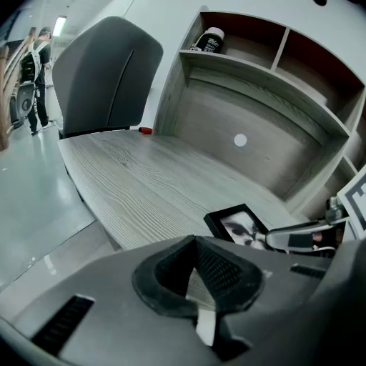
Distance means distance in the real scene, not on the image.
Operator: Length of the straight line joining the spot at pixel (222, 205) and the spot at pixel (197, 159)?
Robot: My estimate is 198 millimetres.
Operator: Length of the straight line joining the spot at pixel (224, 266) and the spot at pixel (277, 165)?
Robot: My estimate is 458 millimetres.
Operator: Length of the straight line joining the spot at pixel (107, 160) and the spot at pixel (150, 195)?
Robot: My estimate is 126 millimetres.
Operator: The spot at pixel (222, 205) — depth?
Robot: It's 200 millimetres away.
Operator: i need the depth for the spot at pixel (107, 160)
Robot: Depth: 197 millimetres.
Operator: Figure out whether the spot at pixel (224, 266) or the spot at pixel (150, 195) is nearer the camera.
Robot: The spot at pixel (224, 266).
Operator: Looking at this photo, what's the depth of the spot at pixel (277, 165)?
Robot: The spot at pixel (277, 165) sits about 334 millimetres away.
